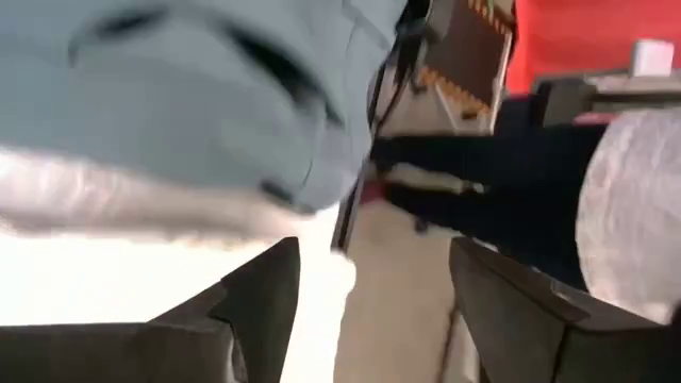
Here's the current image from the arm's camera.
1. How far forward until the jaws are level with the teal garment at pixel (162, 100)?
roughly 9.2 cm
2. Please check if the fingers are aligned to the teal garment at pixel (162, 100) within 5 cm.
no
